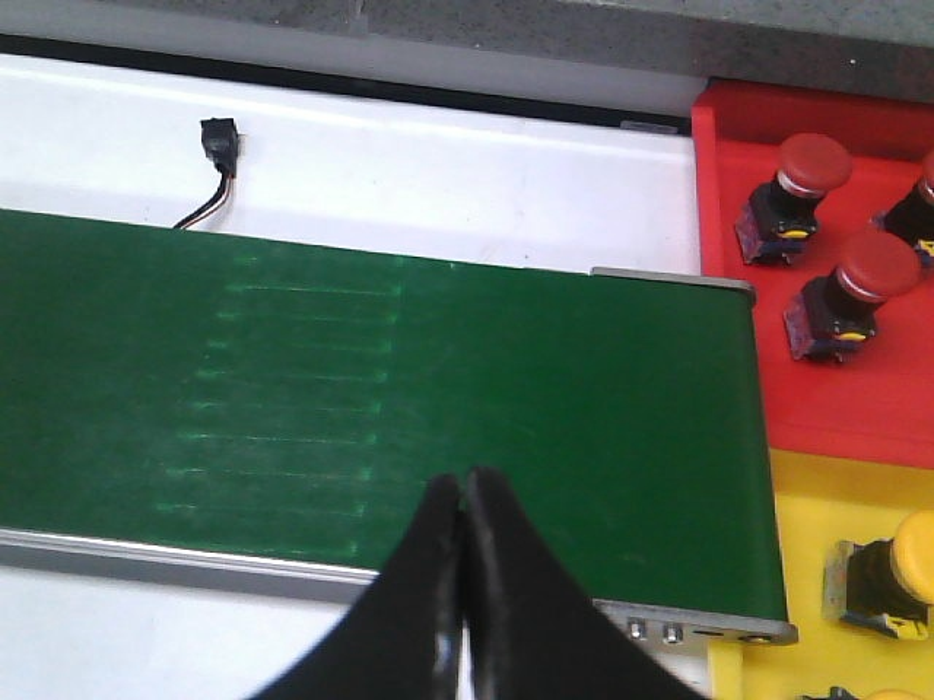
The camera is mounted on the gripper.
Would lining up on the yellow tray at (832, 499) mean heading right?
yep

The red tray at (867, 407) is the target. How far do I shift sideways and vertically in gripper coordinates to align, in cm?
21.0 right / 10.1 down

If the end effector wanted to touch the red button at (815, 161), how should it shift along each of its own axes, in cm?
17.5 right / 2.3 up / 28.2 forward

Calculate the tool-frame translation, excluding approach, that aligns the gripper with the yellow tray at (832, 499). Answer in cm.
17.8 right / 13.1 down

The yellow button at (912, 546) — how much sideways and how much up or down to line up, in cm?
16.8 right / 10.3 down

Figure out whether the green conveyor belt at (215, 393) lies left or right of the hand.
left

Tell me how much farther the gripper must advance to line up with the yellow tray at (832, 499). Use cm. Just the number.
21.0

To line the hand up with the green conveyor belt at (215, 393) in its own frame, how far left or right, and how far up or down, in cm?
10.8 left / 5.9 down

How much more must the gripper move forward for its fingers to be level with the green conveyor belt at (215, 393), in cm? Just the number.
17.6

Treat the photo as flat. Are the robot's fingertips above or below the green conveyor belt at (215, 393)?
below

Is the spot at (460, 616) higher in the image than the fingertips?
nope

